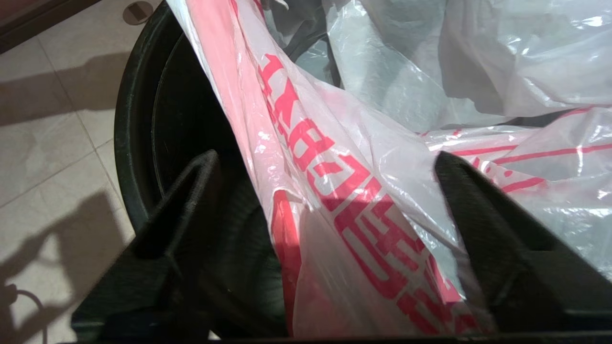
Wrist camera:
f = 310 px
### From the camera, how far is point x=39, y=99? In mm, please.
533 millimetres.

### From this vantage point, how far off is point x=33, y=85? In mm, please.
545 millimetres.

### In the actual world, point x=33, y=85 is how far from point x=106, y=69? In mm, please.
131 millimetres.

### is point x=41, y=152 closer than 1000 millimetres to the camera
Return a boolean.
True

